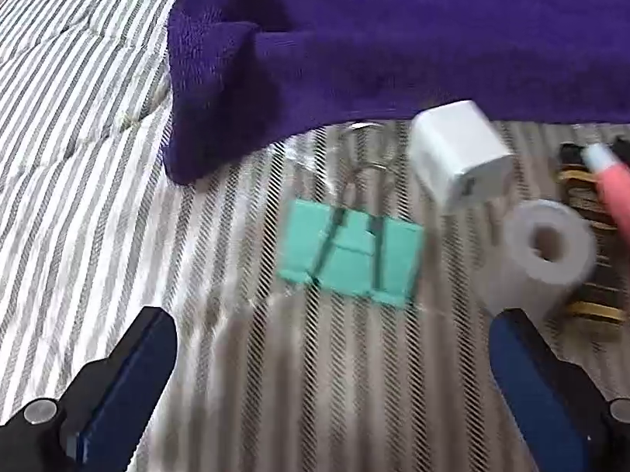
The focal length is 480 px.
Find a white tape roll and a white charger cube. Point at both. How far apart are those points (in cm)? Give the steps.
White tape roll: at (545, 255), depth ~ 13.2 cm
White charger cube: at (459, 154), depth ~ 15.1 cm
Offset in the image plane ~ 3.9 cm
Depth offset = 15.1 - 13.2 = 1.9 cm
Straight-line distance = sqrt(offset in the image plane**2 + depth offset**2) = sqrt(3.9**2 + 1.9**2) = 4.3 cm
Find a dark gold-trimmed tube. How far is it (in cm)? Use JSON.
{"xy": [604, 273], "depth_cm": 14.1}
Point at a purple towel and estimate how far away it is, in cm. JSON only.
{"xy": [480, 13], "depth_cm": 23.6}
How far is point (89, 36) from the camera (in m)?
0.237
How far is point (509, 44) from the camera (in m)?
0.168
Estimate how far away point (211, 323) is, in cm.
14.3
